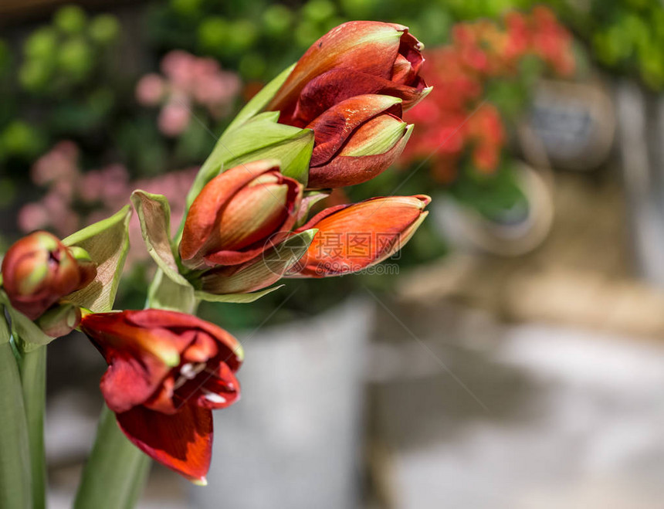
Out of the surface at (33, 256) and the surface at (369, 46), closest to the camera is the surface at (33, 256).
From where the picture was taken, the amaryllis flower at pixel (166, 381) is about 58 centimetres away.
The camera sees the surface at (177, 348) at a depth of 58 centimetres.
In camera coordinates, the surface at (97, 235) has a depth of 64 centimetres.
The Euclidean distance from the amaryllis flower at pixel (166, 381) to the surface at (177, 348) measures 2 centimetres.
